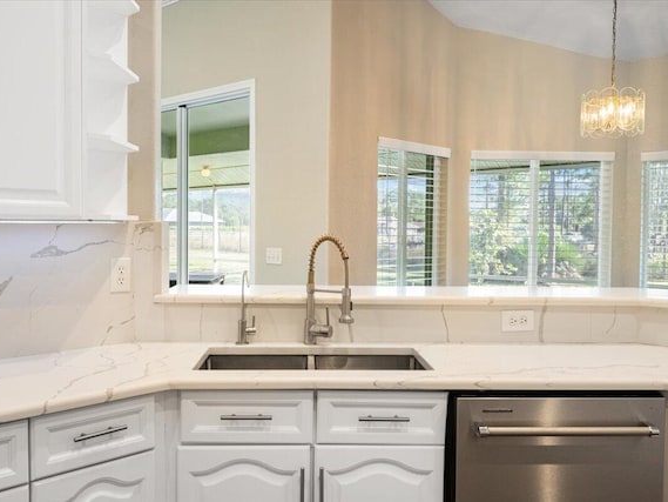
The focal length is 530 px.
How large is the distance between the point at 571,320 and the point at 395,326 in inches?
27.3

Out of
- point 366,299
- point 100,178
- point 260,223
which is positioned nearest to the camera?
point 100,178

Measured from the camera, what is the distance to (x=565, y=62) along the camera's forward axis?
5055 mm

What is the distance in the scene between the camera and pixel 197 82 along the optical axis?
13.1 feet

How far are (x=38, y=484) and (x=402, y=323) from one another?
1.30 metres

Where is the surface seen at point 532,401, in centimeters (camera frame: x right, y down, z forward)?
(58, 44, 155)

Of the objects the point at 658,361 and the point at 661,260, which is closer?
the point at 658,361

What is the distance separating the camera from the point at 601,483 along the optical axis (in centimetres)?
157

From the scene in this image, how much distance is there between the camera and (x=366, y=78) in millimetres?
3695

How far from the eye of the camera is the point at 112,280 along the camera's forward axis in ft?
6.31

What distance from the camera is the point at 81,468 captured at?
136cm

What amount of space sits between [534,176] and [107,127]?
4.30m

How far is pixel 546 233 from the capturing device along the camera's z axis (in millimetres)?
5097

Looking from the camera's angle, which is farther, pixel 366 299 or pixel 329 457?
pixel 366 299

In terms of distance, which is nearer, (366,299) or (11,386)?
(11,386)

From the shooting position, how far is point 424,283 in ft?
14.8

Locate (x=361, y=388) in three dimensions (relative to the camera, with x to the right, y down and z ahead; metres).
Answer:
(0.08, 0.40, 1.53)

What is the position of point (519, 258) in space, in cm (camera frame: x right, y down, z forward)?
(176, 7, 504)

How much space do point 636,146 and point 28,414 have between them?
5.45 m

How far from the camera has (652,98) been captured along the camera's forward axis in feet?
16.6

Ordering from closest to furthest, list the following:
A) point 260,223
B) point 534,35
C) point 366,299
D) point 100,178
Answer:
point 100,178
point 366,299
point 260,223
point 534,35

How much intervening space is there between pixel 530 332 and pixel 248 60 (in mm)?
2697

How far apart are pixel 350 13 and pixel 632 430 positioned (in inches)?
118
